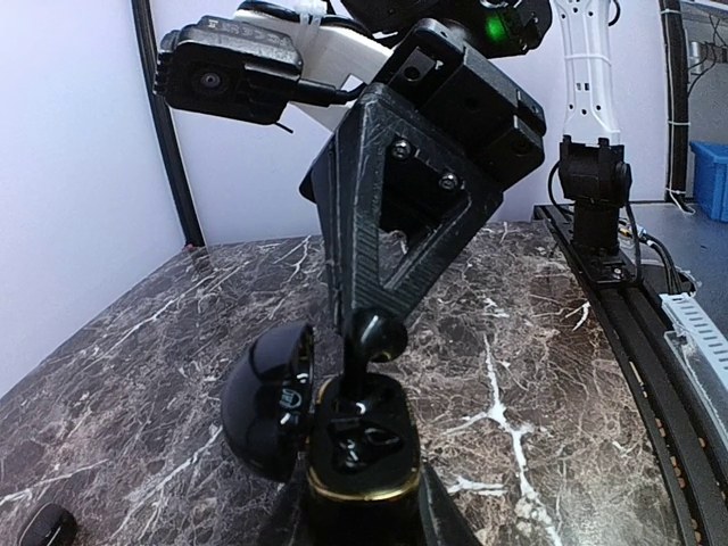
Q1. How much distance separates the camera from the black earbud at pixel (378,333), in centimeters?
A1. 9.9 cm.

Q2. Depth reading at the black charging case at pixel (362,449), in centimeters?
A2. 7.3 cm.

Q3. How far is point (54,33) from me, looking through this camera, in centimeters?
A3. 44.3 cm.

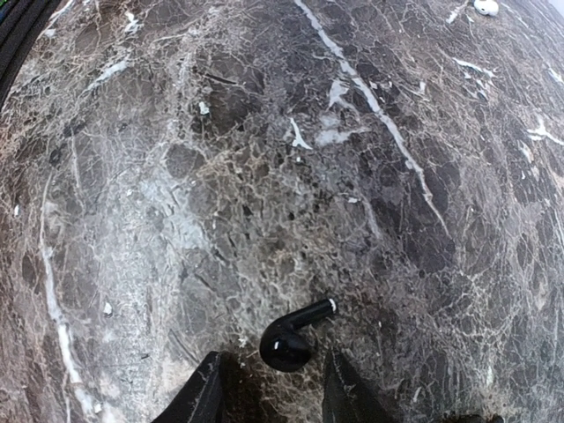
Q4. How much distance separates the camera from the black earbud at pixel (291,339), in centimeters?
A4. 9.8 cm.

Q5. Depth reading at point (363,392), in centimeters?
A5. 6.6 cm.

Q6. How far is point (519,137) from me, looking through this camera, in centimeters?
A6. 14.7 cm.

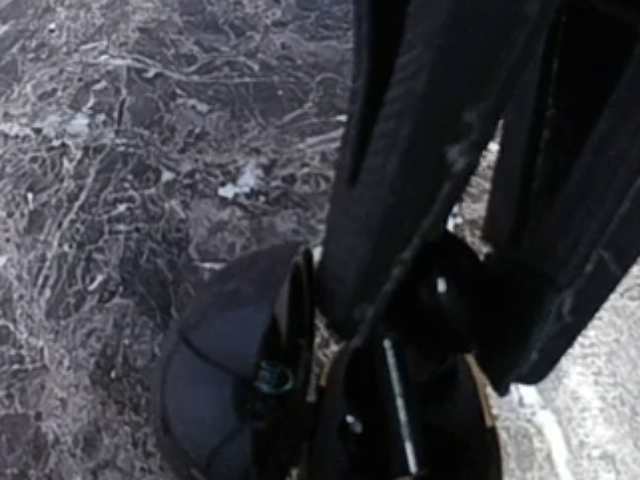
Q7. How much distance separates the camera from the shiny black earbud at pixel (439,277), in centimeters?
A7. 7.3 cm.

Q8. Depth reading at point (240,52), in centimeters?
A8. 28.6 cm.

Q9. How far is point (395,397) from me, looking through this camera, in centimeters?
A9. 7.5 cm.

